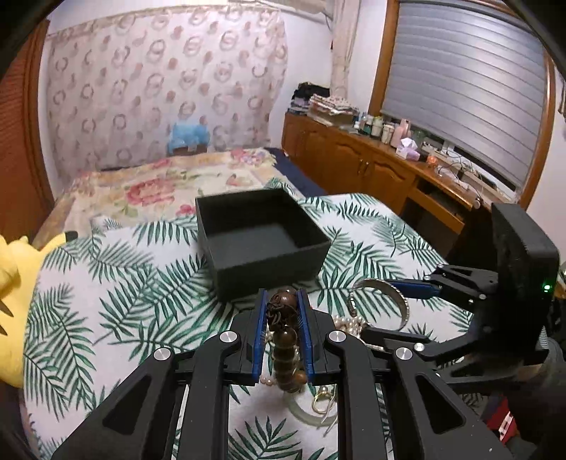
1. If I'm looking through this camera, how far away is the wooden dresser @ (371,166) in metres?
1.3 metres
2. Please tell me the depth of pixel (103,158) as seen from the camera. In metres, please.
1.3 metres
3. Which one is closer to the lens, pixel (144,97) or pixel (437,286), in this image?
pixel (437,286)
